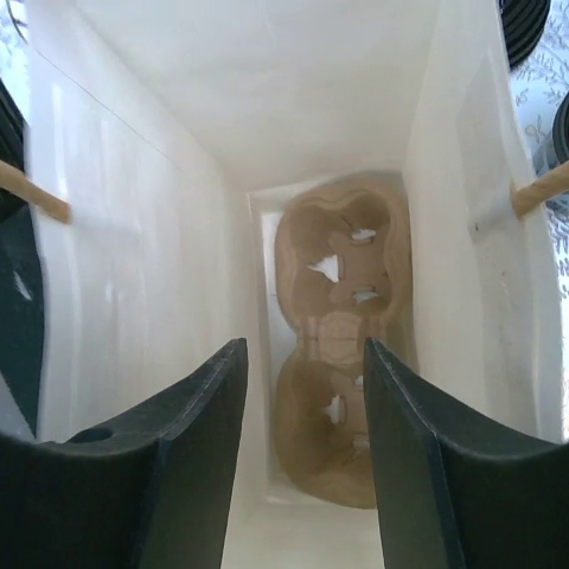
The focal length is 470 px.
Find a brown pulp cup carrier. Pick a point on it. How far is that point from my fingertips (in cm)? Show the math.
Where the fingertips would meet: at (304, 349), depth ≈ 14.9 cm
Brown pulp cup carrier: at (320, 411), depth ≈ 34.9 cm
Forward = object depth - fingertip depth = 34.9 - 14.9 = 20.0 cm
Right of the fingertips ≈ 1.0 cm
Down from the fingertips ≈ 7.2 cm
Distance = sqrt(forward^2 + right^2 + down^2) = sqrt(20.0^2 + 1.0^2 + 7.2^2) = 21.3 cm
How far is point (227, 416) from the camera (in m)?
0.111
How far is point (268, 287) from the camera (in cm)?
37.4
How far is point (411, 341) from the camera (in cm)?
33.8
